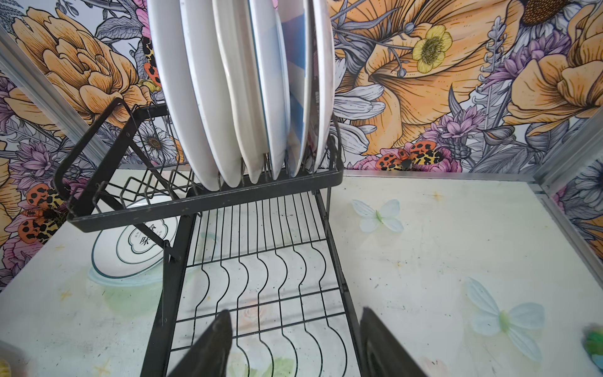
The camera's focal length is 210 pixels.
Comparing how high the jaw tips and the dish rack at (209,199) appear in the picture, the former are lower.
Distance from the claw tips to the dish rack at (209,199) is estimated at 6 inches.
